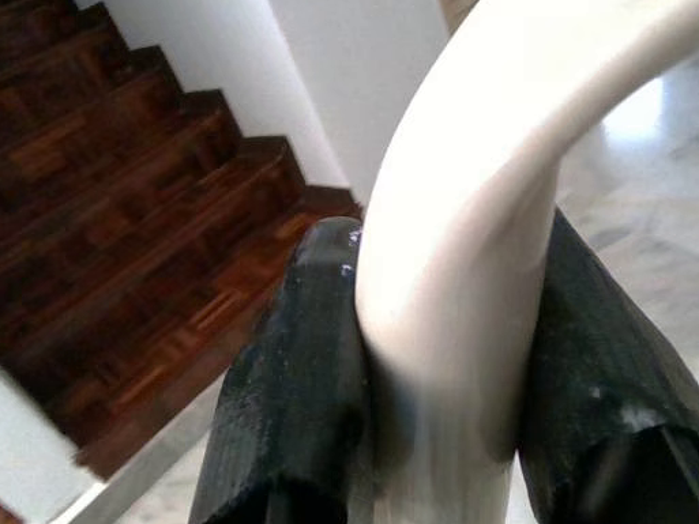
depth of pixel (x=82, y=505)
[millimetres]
1051mm

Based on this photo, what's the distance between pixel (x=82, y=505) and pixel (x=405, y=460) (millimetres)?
1184mm

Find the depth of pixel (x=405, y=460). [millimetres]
70mm

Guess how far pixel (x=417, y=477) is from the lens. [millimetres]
72mm

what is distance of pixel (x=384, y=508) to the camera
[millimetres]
77mm

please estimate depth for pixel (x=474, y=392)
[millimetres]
62mm

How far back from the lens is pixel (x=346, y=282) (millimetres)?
69mm

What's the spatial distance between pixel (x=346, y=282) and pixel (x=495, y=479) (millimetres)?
35mm

